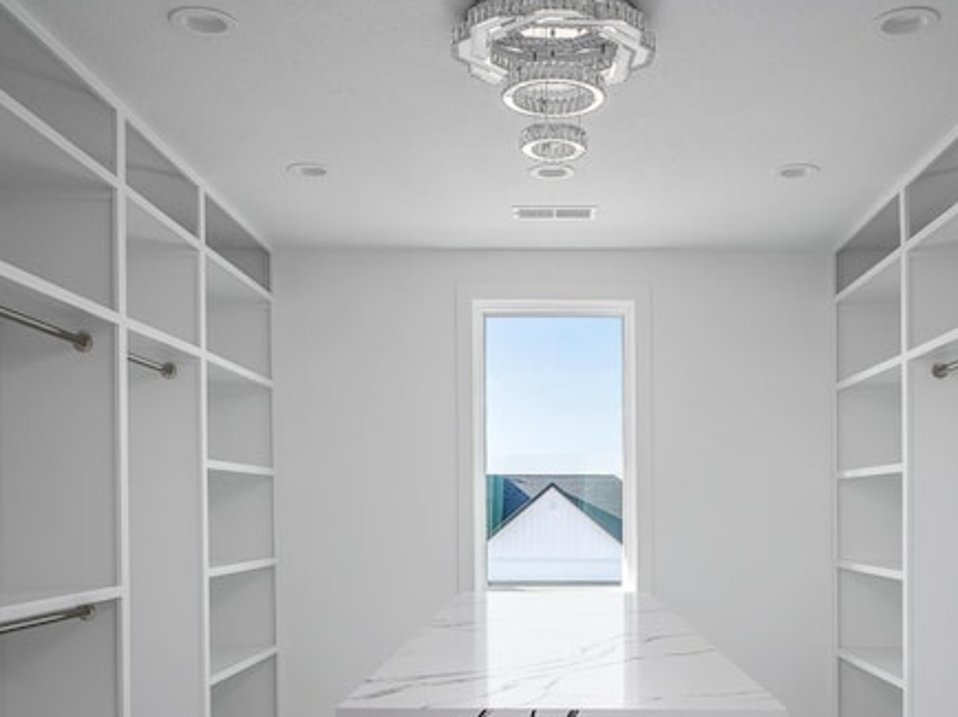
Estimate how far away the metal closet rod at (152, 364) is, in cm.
408.6
